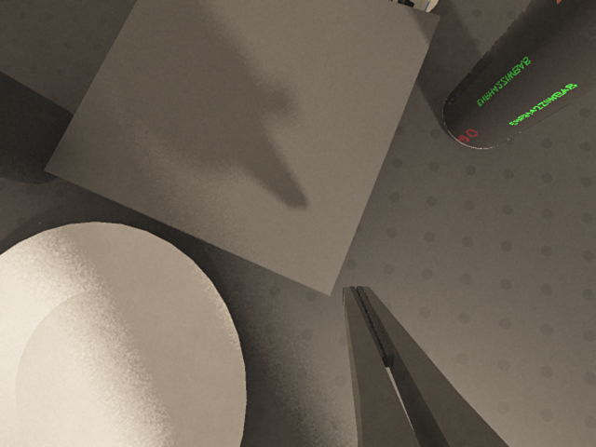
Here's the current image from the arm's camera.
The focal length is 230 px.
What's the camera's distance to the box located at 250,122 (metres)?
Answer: 0.160m
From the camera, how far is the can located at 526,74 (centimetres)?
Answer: 11.4cm
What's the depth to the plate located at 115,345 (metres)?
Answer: 0.169m
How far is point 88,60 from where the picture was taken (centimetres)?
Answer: 20.5cm
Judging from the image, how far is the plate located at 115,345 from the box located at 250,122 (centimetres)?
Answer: 18.6cm
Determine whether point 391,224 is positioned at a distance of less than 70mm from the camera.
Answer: no
